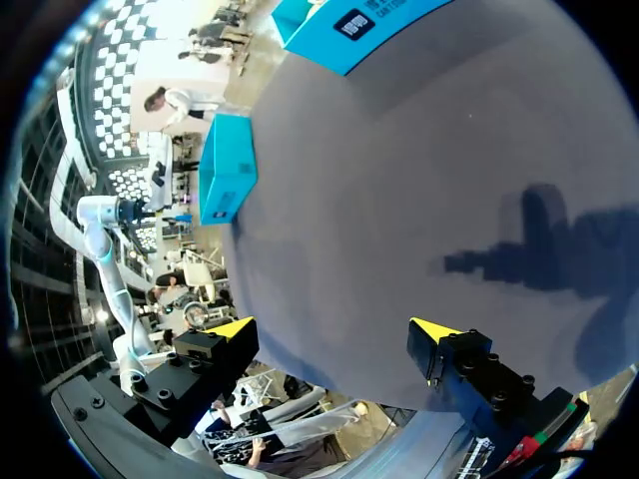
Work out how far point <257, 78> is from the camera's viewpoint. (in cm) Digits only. 244.6
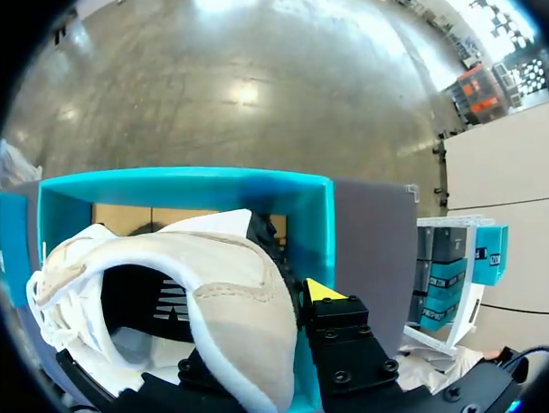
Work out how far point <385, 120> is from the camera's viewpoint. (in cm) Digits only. 136.4
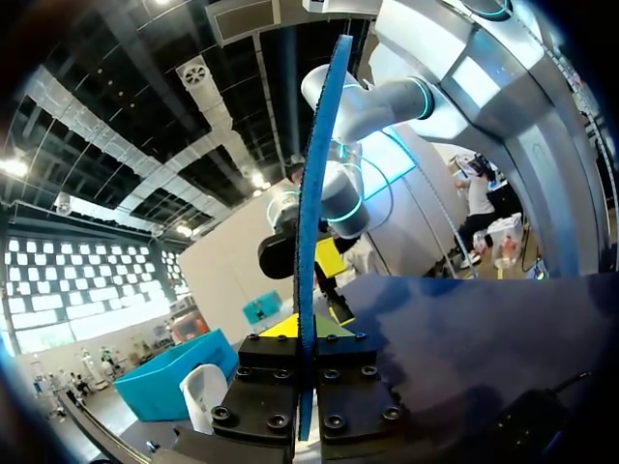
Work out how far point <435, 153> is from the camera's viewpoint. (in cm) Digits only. 218.7
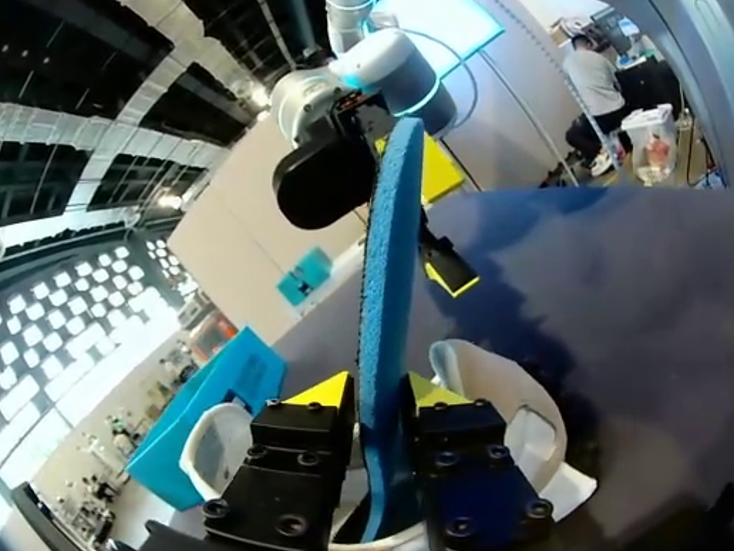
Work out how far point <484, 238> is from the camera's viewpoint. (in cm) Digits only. 47.4
